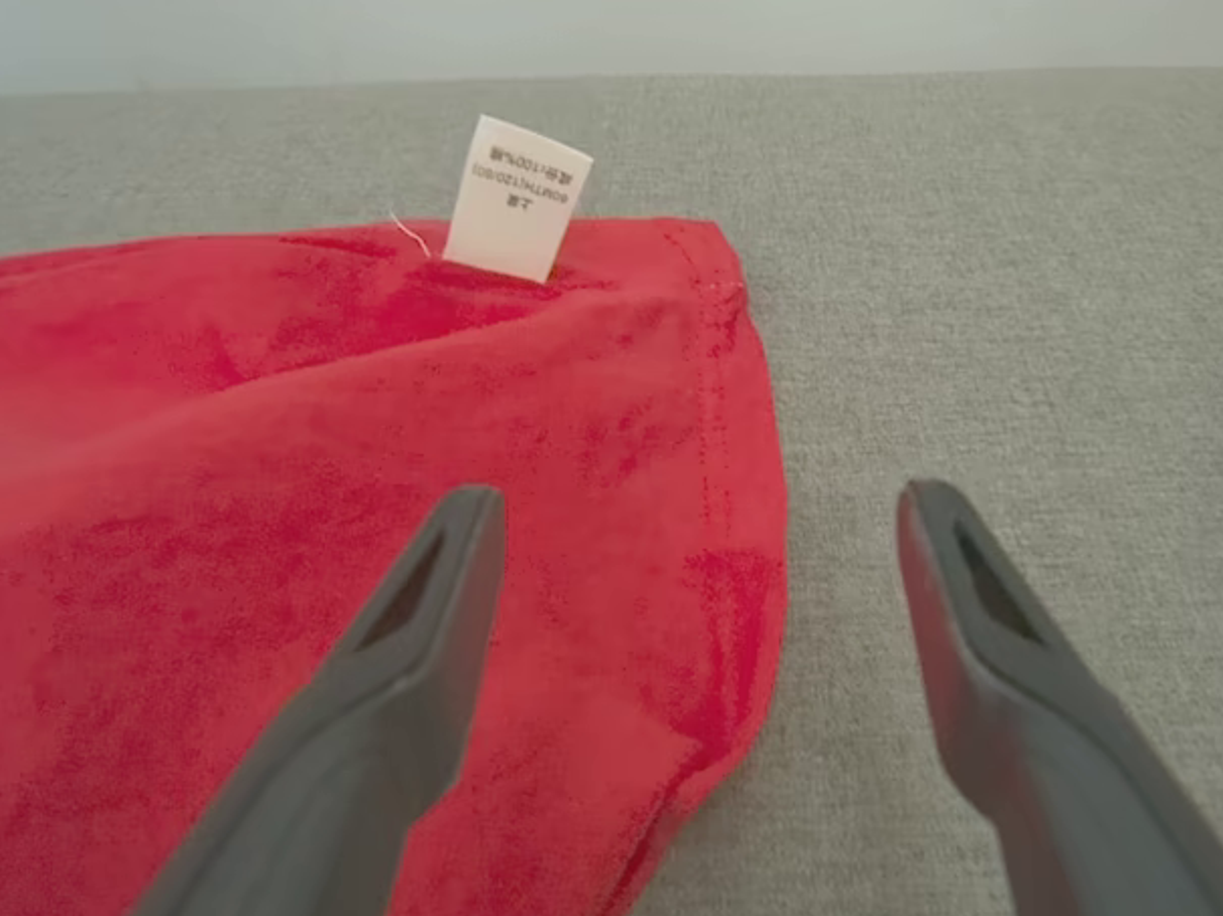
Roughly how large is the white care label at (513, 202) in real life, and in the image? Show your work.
Actual size ~ 3.3 cm
Edges: (491, 270), (536, 136)
Apparent size = sqrt((536 - 491)**2 + (270 - 136)**2) = 141 px
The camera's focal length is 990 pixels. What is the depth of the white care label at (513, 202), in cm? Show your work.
Distance from the camera = focal length * actual size / apparent size = 990 * 3.3 / 141 = 23.2 cm
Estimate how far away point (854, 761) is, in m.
0.17
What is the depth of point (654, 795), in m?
0.16
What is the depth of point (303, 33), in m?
0.48
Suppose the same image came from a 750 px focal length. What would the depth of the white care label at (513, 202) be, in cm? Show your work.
Distance from the camera = focal length * actual size / apparent size = 750 * 3.3 / 141 = 17.6 cm
